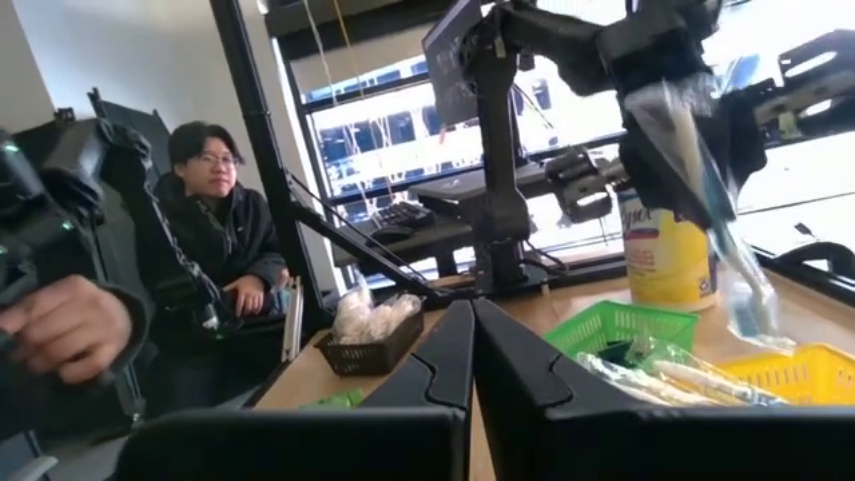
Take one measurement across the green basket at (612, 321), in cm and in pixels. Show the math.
Physical span ~ 13.6 cm
Edges: (552, 331), (694, 324)
Span in pixels = sqrt((694 - 552)**2 + (331 - 324)**2) = 142 px
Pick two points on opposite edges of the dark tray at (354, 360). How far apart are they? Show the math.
Physical span ~ 12.7 cm
Edges: (327, 361), (416, 339)
Span in pixels = sqrt((416 - 327)**2 + (361 - 339)**2) = 92 px
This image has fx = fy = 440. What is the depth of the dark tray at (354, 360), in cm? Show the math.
Distance from the camera = focal length * physical span / span in pixels = 440 * 12.7 / 92 = 60.7 cm
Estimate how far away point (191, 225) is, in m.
1.352
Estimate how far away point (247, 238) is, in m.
1.513
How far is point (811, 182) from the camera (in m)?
3.004
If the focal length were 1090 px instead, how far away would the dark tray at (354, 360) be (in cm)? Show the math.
Distance from the camera = focal length * physical span / span in pixels = 1090 * 12.7 / 92 = 150.5 cm
